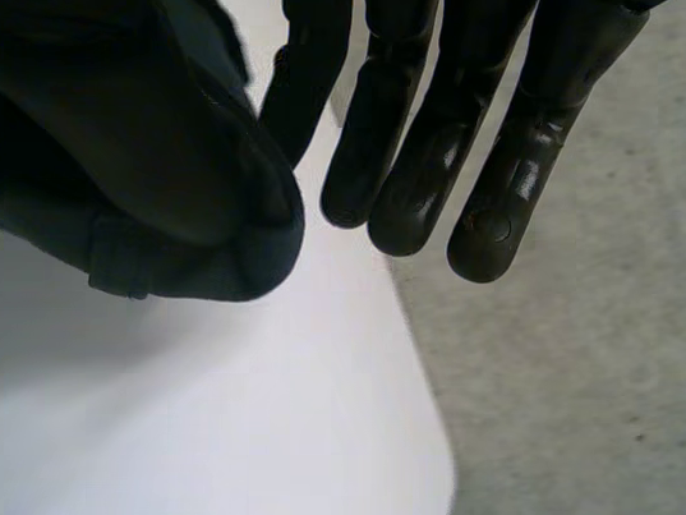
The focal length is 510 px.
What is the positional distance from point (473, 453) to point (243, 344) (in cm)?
43.0

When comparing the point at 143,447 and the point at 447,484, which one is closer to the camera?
the point at 143,447

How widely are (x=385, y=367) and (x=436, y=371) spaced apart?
12.6 centimetres

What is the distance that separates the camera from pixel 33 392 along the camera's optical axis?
182 mm

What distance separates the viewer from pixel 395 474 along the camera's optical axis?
0.475 metres

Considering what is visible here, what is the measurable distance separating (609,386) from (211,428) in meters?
0.473

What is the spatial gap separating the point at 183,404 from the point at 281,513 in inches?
4.26

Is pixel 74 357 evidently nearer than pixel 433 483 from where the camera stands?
Yes

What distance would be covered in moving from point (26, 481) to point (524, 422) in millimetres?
553

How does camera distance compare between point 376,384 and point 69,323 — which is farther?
point 376,384

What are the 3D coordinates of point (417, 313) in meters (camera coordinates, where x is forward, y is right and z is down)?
(0.625, 0.091, 0.070)

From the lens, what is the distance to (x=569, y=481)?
59.2 centimetres

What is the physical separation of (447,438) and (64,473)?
530 millimetres

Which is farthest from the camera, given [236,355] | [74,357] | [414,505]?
[414,505]

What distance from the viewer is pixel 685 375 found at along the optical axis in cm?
53.4

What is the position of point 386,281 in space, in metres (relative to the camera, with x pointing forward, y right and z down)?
(0.607, 0.052, 0.029)

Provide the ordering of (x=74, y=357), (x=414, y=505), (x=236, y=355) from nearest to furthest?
1. (x=74, y=357)
2. (x=236, y=355)
3. (x=414, y=505)

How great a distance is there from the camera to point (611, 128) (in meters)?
0.524

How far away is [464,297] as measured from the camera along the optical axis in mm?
602

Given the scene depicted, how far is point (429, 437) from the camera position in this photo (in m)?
0.583

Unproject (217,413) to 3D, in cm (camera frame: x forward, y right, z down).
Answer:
(27.5, -6.9, 8.7)

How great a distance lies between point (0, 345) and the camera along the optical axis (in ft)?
0.584

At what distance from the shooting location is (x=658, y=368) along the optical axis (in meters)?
0.542
